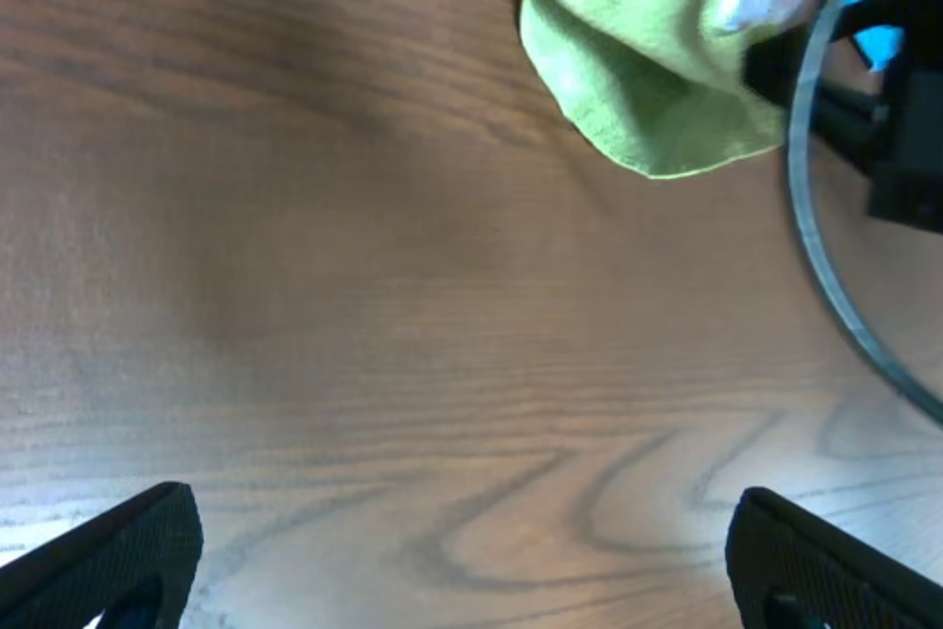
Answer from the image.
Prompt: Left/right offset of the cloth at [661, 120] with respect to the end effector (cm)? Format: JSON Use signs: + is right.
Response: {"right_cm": 12.1}

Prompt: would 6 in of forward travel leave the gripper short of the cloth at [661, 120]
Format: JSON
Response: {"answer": true}

